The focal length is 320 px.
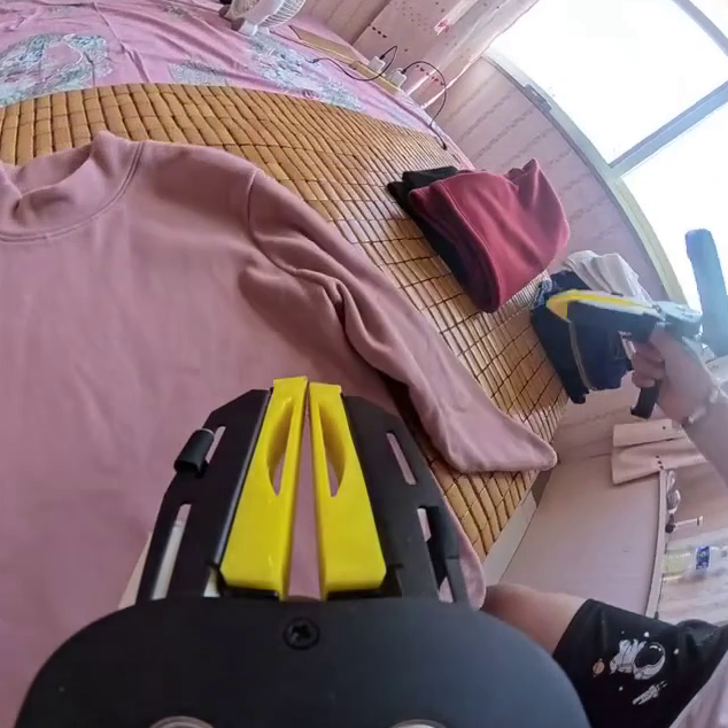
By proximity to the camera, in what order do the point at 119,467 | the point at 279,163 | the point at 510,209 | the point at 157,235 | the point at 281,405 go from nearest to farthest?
the point at 281,405 → the point at 119,467 → the point at 157,235 → the point at 279,163 → the point at 510,209

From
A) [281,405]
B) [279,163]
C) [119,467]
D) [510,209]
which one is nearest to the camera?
[281,405]

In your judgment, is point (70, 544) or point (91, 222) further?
point (91, 222)

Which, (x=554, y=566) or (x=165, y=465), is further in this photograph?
(x=554, y=566)

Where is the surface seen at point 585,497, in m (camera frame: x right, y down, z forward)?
(1.048, 0.594, 1.244)

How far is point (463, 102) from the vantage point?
1.269 metres

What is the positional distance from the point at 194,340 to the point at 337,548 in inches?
8.52

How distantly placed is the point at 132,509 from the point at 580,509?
163.4 cm

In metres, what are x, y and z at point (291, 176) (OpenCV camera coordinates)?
(-0.090, -0.251, 0.381)

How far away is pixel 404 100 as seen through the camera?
0.900 m

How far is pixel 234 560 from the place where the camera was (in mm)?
57

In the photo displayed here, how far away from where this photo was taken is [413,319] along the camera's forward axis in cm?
39.1

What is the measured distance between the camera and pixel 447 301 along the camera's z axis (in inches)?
18.42

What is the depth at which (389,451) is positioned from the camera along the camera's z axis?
9.1 cm

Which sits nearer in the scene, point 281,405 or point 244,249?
point 281,405

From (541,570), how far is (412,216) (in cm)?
134.9

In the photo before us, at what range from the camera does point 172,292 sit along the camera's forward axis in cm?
23.2

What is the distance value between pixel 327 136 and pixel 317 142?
0.168ft

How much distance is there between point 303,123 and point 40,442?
1.930 feet

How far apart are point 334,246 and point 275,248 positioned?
6.4 centimetres

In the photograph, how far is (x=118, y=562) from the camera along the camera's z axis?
13.9 centimetres

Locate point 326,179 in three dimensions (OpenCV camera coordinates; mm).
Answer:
(-47, -269, 427)

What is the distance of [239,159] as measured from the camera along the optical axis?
0.276 metres
